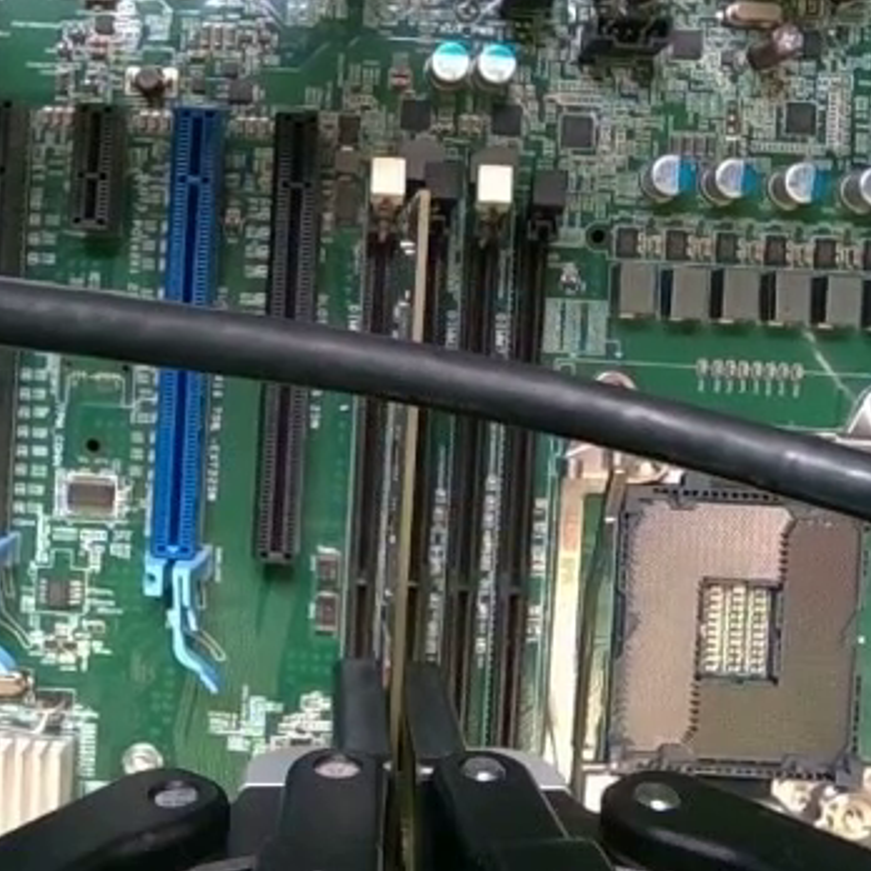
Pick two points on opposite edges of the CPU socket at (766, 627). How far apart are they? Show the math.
Actual size ≈ 5.0 cm
Edge pixels: (614, 620), (854, 632)
Apparent size = √((854 − 614)² + (632 − 620)²) = 240 px
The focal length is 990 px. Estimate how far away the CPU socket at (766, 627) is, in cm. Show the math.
Depth = focal length × actual size / apparent size = 990 × 5.0 / 240 = 20.6 cm
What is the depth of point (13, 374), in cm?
20.7
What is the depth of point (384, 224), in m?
0.196
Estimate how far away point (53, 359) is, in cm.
20.7
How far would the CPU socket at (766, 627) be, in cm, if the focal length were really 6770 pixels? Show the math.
Depth = focal length × actual size / apparent size = 6770 × 5.0 / 240 = 141.0 cm
